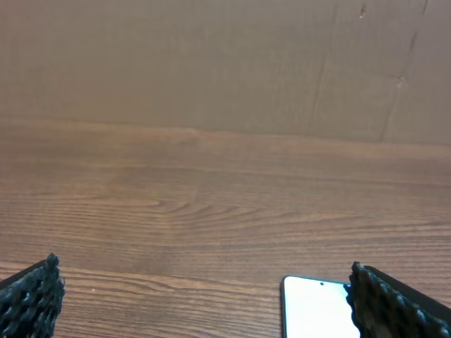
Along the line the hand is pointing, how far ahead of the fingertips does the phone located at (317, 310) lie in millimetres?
Along the tool axis, the phone located at (317, 310) sits beyond the tool tip by 118 mm.
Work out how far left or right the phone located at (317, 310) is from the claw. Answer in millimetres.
The left/right displacement of the phone located at (317, 310) relative to the tool tip is 97 mm to the right.
